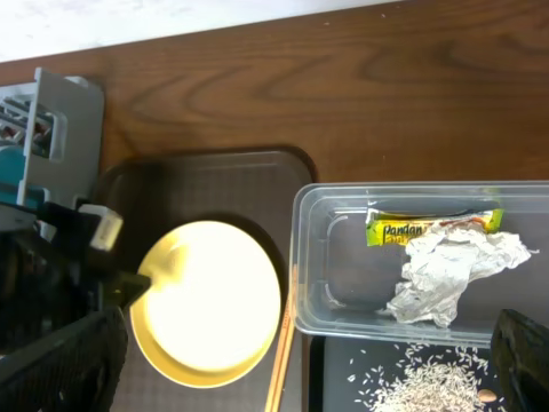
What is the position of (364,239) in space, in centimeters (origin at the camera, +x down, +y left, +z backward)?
(3.8, -10.1, -41.0)

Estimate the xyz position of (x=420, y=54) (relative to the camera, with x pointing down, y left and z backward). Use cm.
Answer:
(-18.4, -17.8, -43.5)

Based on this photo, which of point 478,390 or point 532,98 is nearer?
point 478,390

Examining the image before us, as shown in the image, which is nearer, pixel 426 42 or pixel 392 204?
pixel 392 204

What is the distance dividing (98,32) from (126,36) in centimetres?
3.7

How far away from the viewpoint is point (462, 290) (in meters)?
0.354

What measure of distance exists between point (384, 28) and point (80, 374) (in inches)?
19.26

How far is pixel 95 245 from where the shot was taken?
14.82 inches

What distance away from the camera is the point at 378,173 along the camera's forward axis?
0.425 meters

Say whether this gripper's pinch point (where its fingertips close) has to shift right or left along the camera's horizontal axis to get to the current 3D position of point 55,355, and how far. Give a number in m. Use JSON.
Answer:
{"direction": "left", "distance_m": 0.051}

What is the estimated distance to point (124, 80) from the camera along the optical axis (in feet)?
1.813

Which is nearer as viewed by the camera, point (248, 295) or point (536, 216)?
point (536, 216)

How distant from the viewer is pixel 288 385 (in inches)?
15.80

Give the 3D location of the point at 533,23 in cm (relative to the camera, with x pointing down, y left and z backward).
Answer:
(-21.3, -30.2, -40.4)

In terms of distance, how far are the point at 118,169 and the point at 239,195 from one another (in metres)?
0.180

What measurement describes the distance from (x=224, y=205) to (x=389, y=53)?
0.913 feet

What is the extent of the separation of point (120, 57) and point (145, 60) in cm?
4.4

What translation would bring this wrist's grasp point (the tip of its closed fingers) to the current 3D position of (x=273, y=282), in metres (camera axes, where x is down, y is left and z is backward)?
(0.054, 0.007, -0.340)

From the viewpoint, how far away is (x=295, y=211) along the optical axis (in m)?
0.339

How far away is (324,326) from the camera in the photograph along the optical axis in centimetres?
34.3

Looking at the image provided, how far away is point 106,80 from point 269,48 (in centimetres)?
24.8

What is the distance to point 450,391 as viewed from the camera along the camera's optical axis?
36.2 centimetres

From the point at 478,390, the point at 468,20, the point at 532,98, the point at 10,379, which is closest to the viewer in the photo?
the point at 10,379

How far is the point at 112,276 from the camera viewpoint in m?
0.378

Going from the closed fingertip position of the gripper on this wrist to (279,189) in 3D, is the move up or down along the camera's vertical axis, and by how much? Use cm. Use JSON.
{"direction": "up", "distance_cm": 5.5}

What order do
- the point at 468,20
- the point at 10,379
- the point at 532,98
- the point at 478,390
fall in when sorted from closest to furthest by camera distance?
the point at 10,379, the point at 478,390, the point at 532,98, the point at 468,20

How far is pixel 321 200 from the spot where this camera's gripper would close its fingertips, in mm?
263
